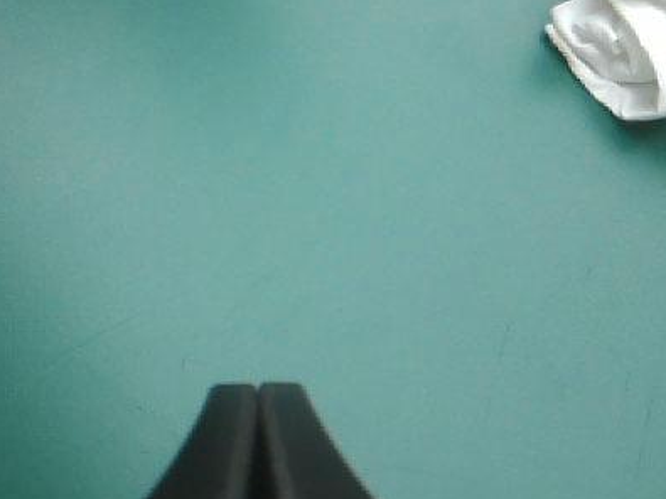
The spot at x=12, y=322 lies at roughly 46.0 cm from the camera.
The spot at x=100, y=78 lies at roughly 53.3 cm from the camera.
The spot at x=584, y=88 lies at roughly 55.5 cm from the camera.
The spot at x=255, y=112 lies at roughly 53.0 cm from the camera.
The spot at x=0, y=5 lies at roughly 55.1 cm from the camera.
The spot at x=481, y=471 lies at roughly 44.7 cm from the camera.
